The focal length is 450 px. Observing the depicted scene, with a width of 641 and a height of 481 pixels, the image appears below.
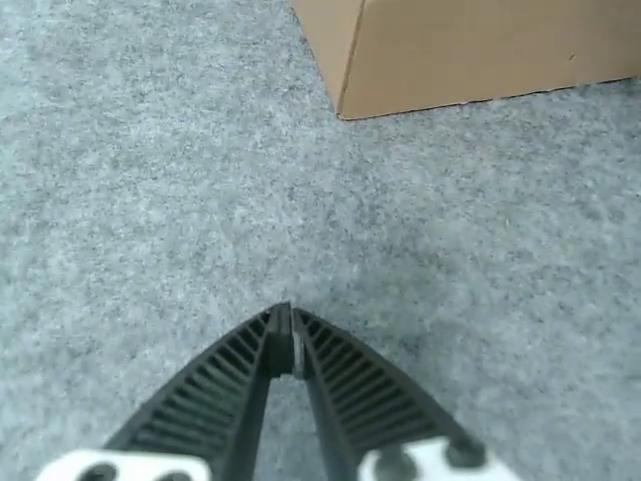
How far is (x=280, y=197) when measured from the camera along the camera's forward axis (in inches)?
7.55

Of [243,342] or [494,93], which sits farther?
[494,93]

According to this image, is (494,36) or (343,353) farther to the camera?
(494,36)

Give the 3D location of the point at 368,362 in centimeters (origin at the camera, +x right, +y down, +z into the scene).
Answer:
(1.1, 2.7, 10.3)

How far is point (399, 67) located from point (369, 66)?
1.4 cm

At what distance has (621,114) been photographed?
242 mm

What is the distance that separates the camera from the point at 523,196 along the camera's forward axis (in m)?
0.208

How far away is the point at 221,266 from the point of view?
0.175 meters

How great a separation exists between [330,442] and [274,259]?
0.096 metres

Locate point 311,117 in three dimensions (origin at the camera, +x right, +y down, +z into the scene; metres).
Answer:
(-0.004, -0.058, 0.214)

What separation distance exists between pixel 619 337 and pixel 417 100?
13.4 cm

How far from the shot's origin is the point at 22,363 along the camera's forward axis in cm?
15.1

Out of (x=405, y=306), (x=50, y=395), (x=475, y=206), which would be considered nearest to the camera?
(x=50, y=395)

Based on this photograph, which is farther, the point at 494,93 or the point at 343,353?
the point at 494,93

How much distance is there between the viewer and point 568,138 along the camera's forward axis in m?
0.229

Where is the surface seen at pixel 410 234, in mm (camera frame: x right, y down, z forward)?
(38, -3, 192)

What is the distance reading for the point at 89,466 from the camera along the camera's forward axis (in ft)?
0.233

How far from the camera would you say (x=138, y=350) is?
0.516ft

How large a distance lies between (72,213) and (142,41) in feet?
0.325

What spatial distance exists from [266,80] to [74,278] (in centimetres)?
12.5

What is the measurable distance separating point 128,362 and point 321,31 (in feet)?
0.535

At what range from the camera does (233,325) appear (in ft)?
0.542

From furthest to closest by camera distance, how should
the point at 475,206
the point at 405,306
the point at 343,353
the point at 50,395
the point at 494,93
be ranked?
the point at 494,93 → the point at 475,206 → the point at 405,306 → the point at 50,395 → the point at 343,353
